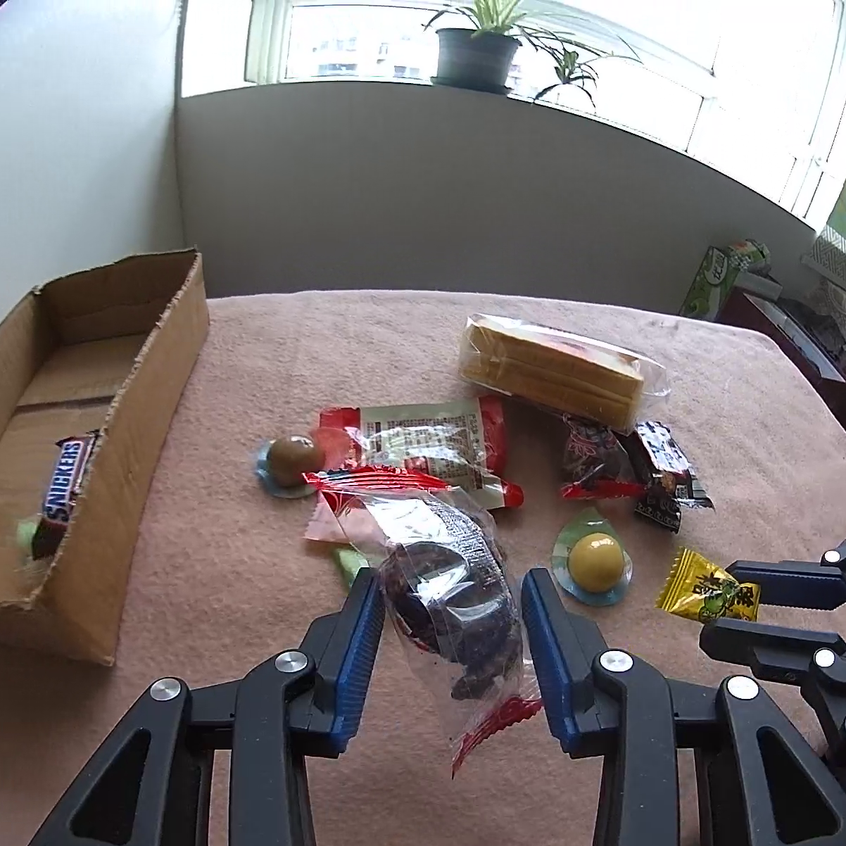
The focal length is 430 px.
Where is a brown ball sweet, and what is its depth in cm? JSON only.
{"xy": [291, 455], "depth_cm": 20.0}
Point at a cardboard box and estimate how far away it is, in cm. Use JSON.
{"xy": [100, 348], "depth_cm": 24.5}
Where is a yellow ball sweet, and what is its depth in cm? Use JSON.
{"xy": [596, 560], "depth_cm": 18.5}
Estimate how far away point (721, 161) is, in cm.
124.4
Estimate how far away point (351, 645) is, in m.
0.085
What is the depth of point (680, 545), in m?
0.216
